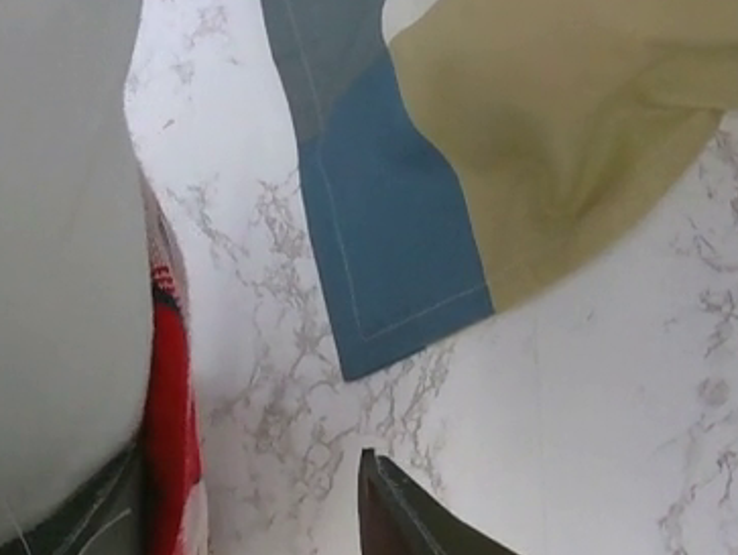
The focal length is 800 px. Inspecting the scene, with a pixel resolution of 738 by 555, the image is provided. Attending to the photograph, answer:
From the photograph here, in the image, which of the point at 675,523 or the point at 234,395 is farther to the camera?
the point at 234,395

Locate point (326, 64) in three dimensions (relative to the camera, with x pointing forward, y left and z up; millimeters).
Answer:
(545, 30, 141)

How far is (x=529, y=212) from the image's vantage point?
441 millimetres

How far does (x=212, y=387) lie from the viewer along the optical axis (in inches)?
21.67

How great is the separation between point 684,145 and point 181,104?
390 millimetres

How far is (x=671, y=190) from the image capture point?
1.346 ft

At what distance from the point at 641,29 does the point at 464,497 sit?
0.24 metres

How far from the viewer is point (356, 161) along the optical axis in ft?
1.71

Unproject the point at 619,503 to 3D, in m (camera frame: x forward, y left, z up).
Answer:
(0.385, -0.118, -0.108)

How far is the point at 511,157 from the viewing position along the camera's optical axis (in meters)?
0.45

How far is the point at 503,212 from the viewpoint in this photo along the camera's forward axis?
449mm

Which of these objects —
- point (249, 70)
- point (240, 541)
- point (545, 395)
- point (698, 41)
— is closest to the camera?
point (698, 41)

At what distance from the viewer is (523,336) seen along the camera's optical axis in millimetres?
433

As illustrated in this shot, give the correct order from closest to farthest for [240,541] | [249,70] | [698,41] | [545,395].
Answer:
1. [698,41]
2. [545,395]
3. [240,541]
4. [249,70]

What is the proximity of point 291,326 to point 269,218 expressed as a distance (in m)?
0.08

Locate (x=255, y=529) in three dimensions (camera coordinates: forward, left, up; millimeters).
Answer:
(500, 74, -164)

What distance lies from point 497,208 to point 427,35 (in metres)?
0.10

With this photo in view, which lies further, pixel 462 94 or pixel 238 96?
pixel 238 96

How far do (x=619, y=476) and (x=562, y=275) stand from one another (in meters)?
0.10

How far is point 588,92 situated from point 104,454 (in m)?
0.34

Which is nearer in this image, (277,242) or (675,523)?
(675,523)

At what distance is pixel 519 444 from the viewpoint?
419mm

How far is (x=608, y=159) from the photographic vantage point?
42.0 cm
